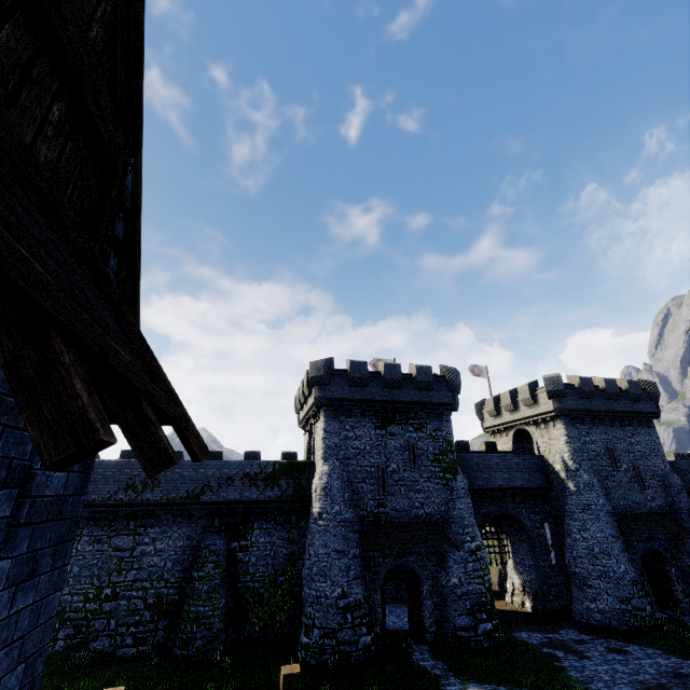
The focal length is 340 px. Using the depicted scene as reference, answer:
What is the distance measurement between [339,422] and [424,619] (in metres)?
12.7

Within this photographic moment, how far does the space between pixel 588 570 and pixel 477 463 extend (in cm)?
970

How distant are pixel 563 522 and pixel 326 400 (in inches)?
851

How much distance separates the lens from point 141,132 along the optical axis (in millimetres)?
3857

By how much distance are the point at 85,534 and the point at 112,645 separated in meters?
6.18

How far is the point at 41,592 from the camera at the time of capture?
106 inches

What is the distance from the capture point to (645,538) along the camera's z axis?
85.3ft

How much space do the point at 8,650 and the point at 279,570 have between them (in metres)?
23.8

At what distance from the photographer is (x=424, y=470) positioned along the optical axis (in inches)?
943

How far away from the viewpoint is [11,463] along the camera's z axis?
7.57 feet

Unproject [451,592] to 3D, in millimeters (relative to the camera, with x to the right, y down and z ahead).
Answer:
(6488, 15117, 21078)

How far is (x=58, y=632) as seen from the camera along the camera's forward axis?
62.2 feet

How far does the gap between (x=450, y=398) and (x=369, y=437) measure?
699 centimetres

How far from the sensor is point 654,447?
2939 cm

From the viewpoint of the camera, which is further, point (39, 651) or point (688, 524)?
point (688, 524)

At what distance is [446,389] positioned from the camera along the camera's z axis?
86.0 feet

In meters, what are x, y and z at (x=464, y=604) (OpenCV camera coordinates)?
(7.17, 15.59, 20.75)

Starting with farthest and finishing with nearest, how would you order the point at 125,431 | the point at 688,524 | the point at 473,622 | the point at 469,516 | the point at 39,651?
the point at 688,524
the point at 469,516
the point at 473,622
the point at 39,651
the point at 125,431

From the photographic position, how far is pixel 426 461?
953 inches

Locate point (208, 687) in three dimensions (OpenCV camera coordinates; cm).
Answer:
(-597, 1498, 1510)

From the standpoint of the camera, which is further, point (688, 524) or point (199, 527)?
point (688, 524)

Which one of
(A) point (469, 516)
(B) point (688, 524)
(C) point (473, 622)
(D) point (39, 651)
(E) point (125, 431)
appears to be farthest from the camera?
(B) point (688, 524)

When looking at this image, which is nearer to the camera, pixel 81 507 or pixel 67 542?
pixel 67 542
